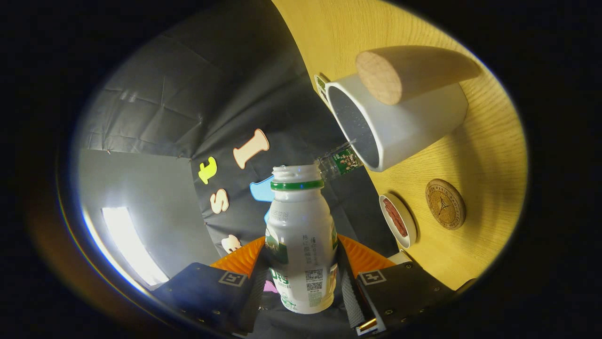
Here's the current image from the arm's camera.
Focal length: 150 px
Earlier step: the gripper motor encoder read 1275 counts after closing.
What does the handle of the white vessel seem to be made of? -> The handle seems to be made of wood.
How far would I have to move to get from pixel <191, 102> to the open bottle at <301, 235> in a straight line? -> 1103 mm
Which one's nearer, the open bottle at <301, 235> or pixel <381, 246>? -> the open bottle at <301, 235>
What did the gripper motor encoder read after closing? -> The gripper motor encoder read 1275 counts.
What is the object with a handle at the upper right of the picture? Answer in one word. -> Mug
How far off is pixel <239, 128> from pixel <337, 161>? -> 820 mm
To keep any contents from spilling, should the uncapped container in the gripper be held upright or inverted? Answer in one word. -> Upright
